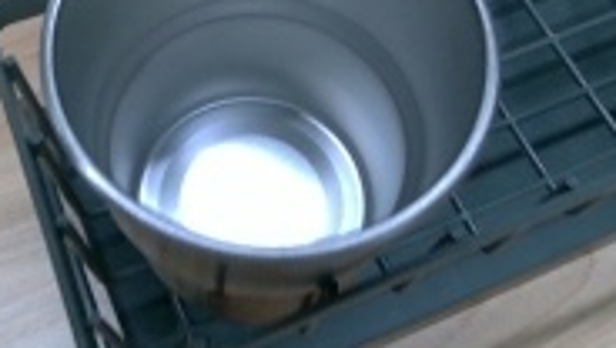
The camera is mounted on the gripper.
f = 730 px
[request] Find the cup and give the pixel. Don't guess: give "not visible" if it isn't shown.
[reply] <276, 78>
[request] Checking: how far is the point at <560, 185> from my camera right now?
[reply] 9.2 inches
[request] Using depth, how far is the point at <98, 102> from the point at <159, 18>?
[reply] 0.9 inches
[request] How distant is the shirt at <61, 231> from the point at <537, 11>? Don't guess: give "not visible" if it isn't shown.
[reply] not visible
